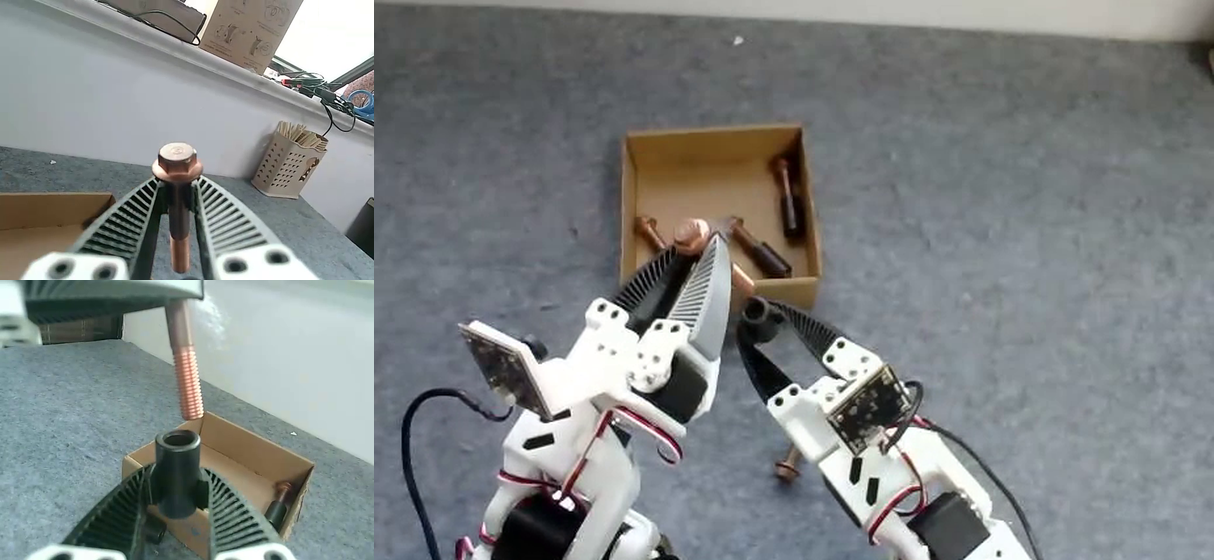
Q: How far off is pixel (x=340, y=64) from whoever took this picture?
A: Maybe 1290 mm.
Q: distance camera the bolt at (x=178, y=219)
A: That's 128 mm.
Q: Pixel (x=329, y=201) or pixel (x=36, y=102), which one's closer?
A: Pixel (x=36, y=102) is closer.
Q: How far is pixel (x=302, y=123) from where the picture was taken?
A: The depth is 712 mm.
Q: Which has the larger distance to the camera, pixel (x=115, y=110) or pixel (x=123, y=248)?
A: pixel (x=115, y=110)
